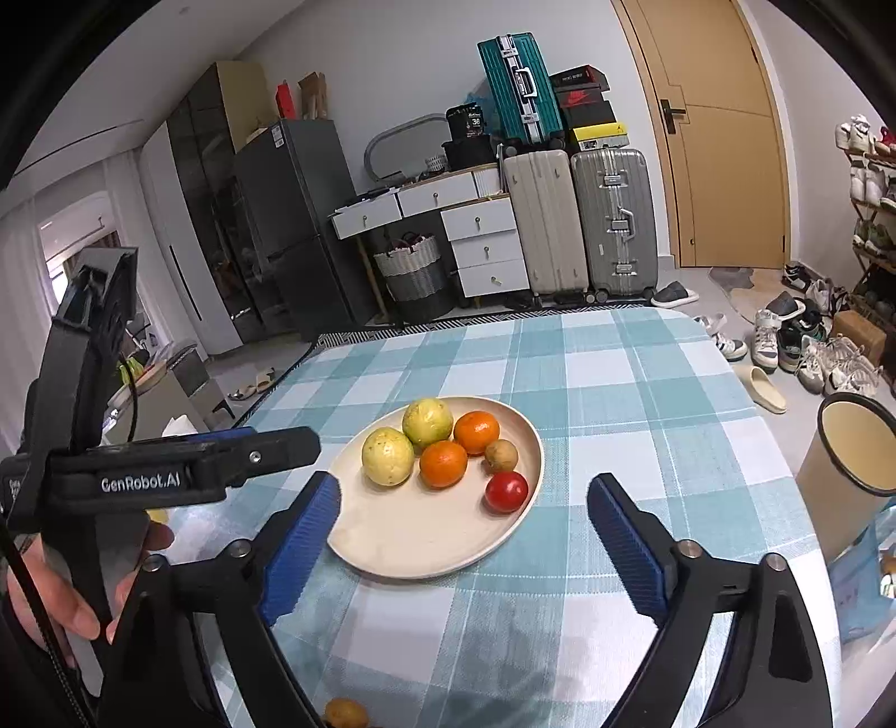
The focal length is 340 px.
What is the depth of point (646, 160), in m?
1.394
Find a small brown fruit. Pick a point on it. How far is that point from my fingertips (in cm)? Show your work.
Where the fingertips would meet: at (467, 483), depth ≈ 12.9 cm
Small brown fruit: at (500, 454), depth ≈ 26.4 cm
Ahead = object depth - fingertip depth = 26.4 - 12.9 = 13.5 cm
Right of the fingertips ≈ 2.7 cm
Down from the fingertips ≈ 1.5 cm
Distance = √(ahead² + right² + down²) = √(13.5² + 2.7² + 1.5²) = 13.8 cm
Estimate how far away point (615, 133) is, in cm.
112.8
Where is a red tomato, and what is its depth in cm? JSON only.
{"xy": [505, 490], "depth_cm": 23.2}
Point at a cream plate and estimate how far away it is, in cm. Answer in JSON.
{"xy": [426, 538], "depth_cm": 24.2}
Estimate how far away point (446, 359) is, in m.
0.475
